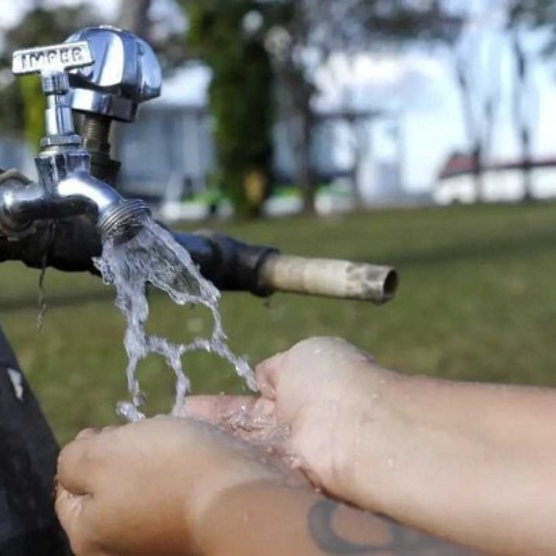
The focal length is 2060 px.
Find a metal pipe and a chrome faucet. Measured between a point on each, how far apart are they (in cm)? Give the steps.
Metal pipe: pixel (328, 278), depth ≈ 147.7 cm
Chrome faucet: pixel (60, 159), depth ≈ 117.5 cm
Difference in the image plane ≈ 18.8 cm
Depth difference = 147.7 − 117.5 = 30.2 cm
Distance = √(difference in the image plane² + depth difference²) = √(18.8² + 30.2²) = 35.6 cm
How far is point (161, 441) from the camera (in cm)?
110.0
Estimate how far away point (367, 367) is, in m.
1.189
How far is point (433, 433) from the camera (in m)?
1.113
